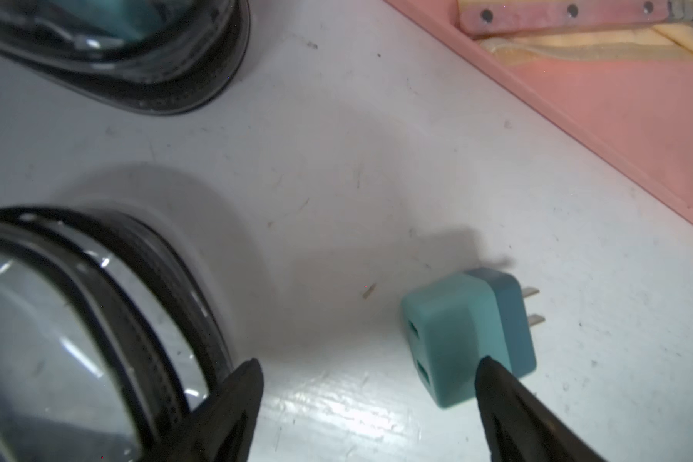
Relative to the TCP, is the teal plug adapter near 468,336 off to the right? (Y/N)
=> Y
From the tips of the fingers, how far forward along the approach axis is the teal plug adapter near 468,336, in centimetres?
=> 1 centimetre
